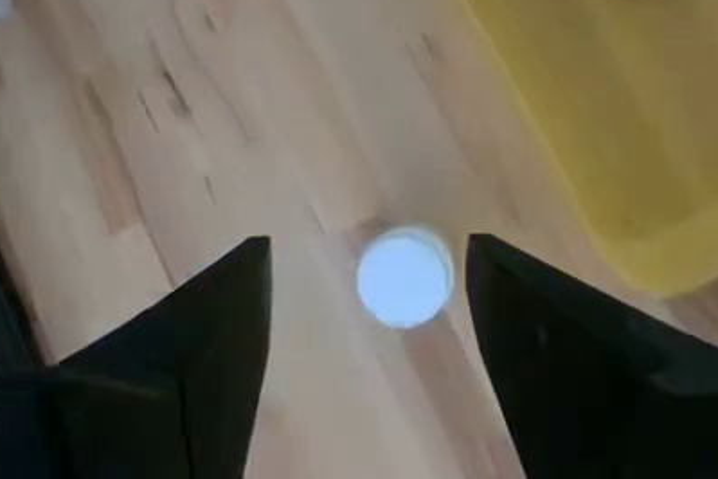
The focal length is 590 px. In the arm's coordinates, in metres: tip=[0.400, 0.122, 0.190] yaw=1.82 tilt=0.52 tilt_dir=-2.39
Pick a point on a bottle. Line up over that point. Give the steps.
Bottle: pixel (403, 278)
Where the gripper would land: (439, 240)
Error right in the image ≈ -0.013 m
Error up in the image ≈ -0.014 m
Image right, in the arm's axes = (cos(yaw), sin(yaw)) = (cos(1.82), sin(1.82)) = (-0.247, 0.969)
Image up, in the arm's axes = (-sin(yaw), cos(yaw)) = (-0.969, -0.247)
Move = error right · image right + error up · image up = -0.013 · (-0.247, 0.969) + (-0.014) · (-0.969, -0.247) = (0.017, -0.009) m
Target = tip + move = (0.400, 0.122) + (0.017, -0.009) = (0.417, 0.113) m
Length of the move = √(0.017² + (-0.009)²) = 0.019 m
Lined up before the move (within 0.02 m)? 0.019 < 0.02, so yes
